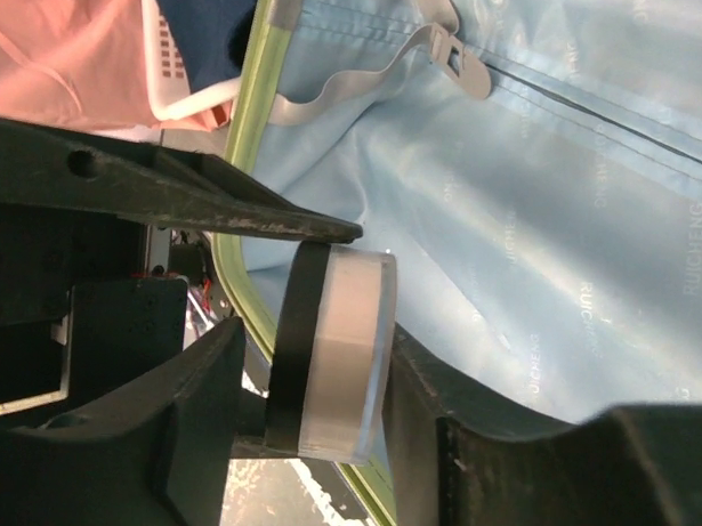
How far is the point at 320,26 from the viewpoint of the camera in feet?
1.095

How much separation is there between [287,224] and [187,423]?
0.072m

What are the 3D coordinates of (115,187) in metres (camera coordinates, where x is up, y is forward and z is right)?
(0.021, 0.131, -0.065)

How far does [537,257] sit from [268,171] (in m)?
0.203

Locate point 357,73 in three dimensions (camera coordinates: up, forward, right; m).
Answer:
(0.135, 0.354, 0.004)

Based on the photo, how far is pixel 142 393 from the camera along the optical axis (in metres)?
0.084

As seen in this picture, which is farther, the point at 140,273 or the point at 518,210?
the point at 518,210

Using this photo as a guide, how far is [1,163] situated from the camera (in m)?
0.118

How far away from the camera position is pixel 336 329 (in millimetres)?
123

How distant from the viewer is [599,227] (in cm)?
28.0

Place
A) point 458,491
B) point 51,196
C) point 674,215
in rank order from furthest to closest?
point 674,215
point 51,196
point 458,491

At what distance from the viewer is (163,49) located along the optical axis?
50.8 centimetres

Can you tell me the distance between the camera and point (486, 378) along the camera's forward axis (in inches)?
13.74

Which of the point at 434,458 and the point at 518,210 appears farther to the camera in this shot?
the point at 518,210

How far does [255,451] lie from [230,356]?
1.74 inches

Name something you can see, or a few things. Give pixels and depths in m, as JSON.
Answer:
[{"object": "small round tin", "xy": [353, 330], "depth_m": 0.123}]

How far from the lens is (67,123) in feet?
1.652

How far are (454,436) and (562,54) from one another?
0.924ft
